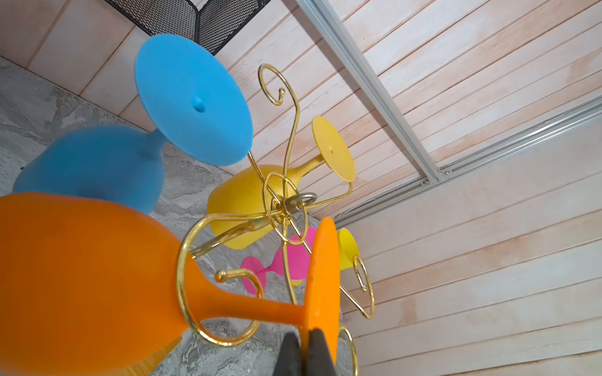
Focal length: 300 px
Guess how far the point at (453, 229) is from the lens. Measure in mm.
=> It's roughly 840 mm from the lens.
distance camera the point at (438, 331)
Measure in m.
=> Its depth is about 0.79 m.
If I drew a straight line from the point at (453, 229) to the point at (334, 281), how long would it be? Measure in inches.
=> 32 in
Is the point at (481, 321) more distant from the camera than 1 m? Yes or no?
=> no
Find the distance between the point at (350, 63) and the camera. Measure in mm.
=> Roughly 495 mm.
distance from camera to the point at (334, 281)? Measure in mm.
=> Looks like 127 mm.
